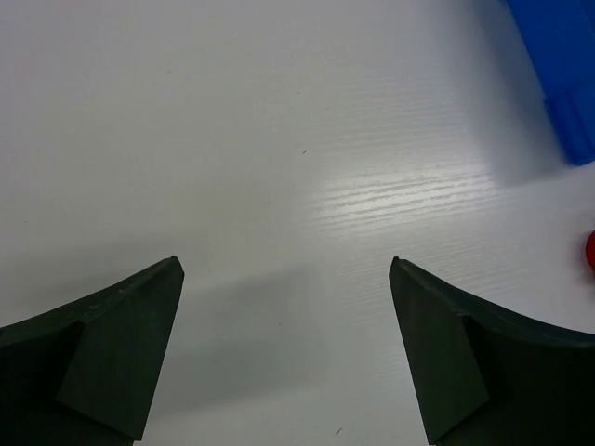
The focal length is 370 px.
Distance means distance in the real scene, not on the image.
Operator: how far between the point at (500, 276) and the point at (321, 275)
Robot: 12.8 cm
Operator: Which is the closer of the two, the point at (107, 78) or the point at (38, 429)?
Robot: the point at (38, 429)
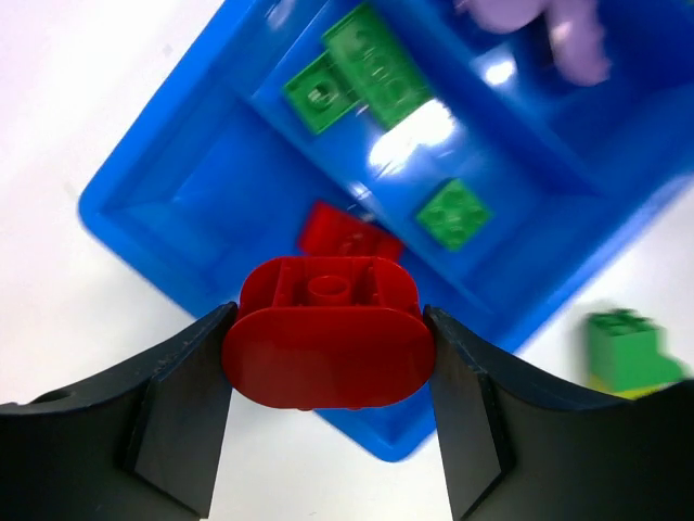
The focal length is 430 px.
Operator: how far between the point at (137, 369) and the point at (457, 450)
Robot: 7.6 cm
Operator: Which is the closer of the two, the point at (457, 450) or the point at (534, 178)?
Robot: the point at (457, 450)
